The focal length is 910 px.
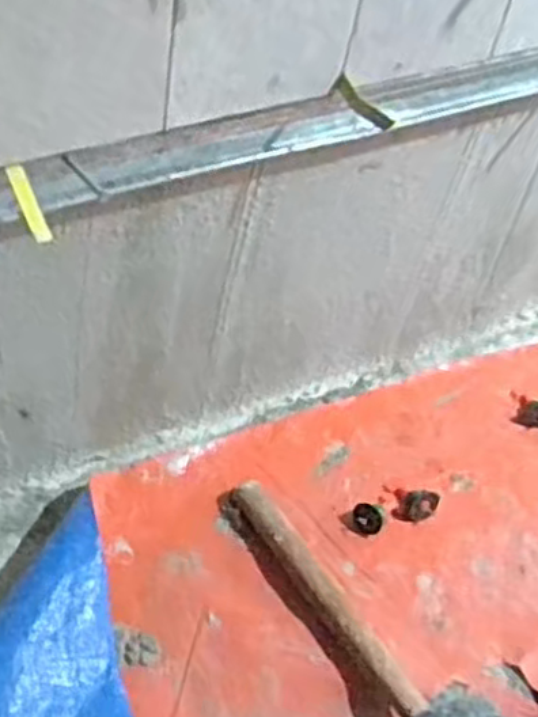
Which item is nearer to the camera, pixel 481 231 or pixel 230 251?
pixel 230 251

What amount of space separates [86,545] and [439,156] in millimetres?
484

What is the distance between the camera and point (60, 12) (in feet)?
1.839

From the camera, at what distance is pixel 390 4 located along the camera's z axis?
2.324ft

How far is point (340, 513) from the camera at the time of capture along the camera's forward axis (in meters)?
0.937

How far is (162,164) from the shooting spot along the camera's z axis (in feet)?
2.290

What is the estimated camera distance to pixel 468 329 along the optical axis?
1149mm

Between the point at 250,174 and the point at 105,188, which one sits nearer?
the point at 105,188

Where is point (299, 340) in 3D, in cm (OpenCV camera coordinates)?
(3.0, -1.7, 97.3)

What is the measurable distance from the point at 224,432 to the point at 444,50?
0.426 metres

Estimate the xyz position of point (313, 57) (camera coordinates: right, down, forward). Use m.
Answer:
(0.029, -0.214, 0.693)

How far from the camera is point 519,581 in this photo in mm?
933

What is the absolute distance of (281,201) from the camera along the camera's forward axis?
0.812 metres

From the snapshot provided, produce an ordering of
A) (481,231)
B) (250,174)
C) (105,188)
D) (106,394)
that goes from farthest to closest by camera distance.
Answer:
1. (481,231)
2. (106,394)
3. (250,174)
4. (105,188)

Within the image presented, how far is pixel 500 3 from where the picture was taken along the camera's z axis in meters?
0.769

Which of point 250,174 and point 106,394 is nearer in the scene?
point 250,174

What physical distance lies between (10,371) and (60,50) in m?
0.289

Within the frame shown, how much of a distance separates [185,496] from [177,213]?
303 mm

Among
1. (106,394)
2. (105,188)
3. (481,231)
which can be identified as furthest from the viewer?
(481,231)

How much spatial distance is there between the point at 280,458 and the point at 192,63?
0.462 meters

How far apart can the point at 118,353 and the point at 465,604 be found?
1.363ft

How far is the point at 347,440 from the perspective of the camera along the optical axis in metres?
1.016

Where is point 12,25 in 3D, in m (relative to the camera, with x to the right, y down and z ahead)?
(-0.153, -0.196, 0.547)
